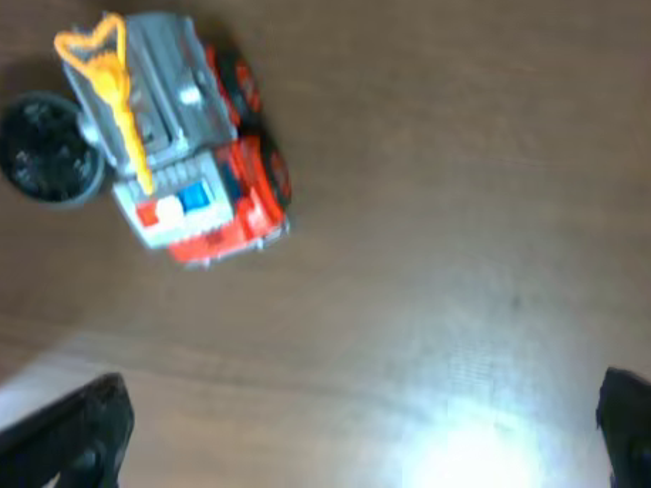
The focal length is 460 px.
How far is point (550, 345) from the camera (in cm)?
26.0
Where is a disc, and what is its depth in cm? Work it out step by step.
Pixel: (44, 150)
Opposite edges: (19, 97), (70, 201)
Span in the image = sqrt((70 - 19)^2 + (201 - 97)^2) = 116 px
Actual span: about 5.1 cm
Distance from the camera = focal length * actual span / span in the image = 460 * 5.1 / 116 = 20.2 cm
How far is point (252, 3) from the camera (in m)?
0.218
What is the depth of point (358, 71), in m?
0.225
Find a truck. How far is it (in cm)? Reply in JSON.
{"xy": [179, 155], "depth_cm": 16.8}
